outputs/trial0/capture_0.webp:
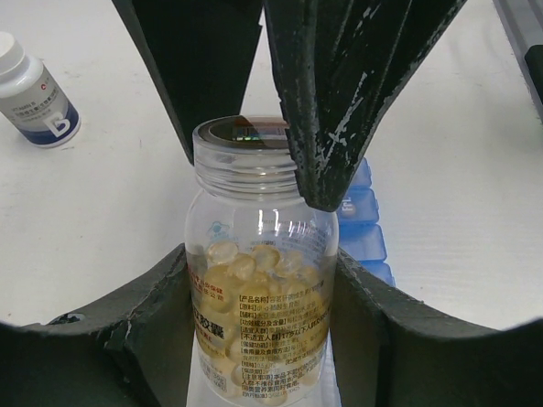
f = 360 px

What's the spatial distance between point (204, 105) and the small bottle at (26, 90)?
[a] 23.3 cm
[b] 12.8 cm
a
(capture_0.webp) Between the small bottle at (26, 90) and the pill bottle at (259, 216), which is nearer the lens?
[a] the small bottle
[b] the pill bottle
b
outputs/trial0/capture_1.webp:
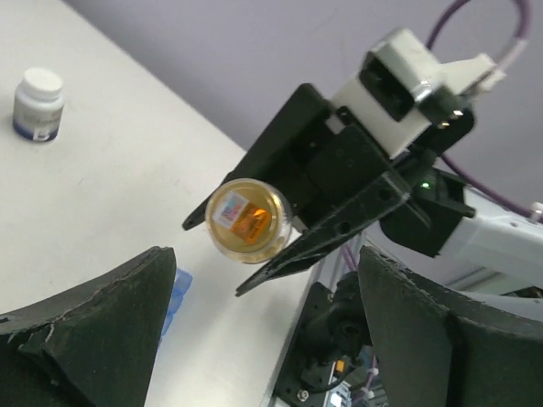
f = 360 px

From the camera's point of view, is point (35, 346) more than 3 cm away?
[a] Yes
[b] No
a
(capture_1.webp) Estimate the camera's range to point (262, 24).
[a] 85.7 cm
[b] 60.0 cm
b
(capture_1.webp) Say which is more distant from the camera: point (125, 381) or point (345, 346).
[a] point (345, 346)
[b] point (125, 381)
a
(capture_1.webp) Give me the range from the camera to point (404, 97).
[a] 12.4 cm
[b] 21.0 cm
b
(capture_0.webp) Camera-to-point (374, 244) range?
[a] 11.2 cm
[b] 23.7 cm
b
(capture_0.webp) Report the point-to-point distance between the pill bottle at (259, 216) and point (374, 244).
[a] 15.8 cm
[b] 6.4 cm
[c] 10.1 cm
a
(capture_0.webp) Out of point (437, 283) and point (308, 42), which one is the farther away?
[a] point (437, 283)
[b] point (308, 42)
a
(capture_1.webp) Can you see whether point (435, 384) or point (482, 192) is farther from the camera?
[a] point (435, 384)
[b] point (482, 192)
b
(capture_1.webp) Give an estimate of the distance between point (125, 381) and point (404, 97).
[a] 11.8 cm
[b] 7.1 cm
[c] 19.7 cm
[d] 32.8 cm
c
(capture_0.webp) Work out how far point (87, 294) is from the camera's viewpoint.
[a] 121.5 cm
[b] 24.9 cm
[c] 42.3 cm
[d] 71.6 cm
b
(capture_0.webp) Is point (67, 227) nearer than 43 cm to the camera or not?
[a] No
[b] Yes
b
